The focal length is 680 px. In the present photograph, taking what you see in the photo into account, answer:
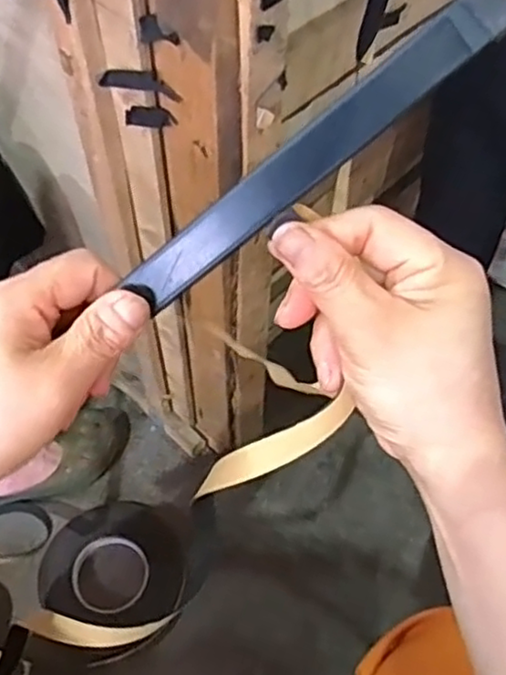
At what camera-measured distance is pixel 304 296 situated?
0.886 ft

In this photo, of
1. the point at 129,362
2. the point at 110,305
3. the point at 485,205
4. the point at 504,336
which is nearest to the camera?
the point at 110,305

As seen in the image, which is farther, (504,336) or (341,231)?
(504,336)

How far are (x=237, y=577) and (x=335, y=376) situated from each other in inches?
21.25

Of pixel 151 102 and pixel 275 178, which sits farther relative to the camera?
pixel 151 102

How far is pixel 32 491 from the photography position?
775 millimetres

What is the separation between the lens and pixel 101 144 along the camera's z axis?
1.600 feet

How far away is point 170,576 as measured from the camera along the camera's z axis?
74.3cm

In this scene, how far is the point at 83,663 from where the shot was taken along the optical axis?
0.703 meters

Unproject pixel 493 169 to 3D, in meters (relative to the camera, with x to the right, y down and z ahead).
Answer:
(0.239, -0.167, 0.678)

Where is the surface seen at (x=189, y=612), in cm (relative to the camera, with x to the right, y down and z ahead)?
(-6.7, 29.0, 72.5)

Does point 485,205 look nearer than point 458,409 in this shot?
No

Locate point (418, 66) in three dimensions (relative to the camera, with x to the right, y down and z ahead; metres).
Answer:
(0.060, -0.098, 0.246)

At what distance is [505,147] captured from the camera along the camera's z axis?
66.8 centimetres

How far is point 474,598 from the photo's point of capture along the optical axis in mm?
268

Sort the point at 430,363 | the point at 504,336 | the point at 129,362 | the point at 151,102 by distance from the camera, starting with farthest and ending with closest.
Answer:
the point at 504,336
the point at 129,362
the point at 151,102
the point at 430,363

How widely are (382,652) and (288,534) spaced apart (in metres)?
0.391

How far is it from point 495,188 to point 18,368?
0.570 meters

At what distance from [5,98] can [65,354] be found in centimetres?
43.9

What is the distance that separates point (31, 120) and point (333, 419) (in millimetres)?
456

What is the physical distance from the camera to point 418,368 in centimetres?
24.5

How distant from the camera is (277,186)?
263 mm

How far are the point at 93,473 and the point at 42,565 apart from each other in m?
0.112
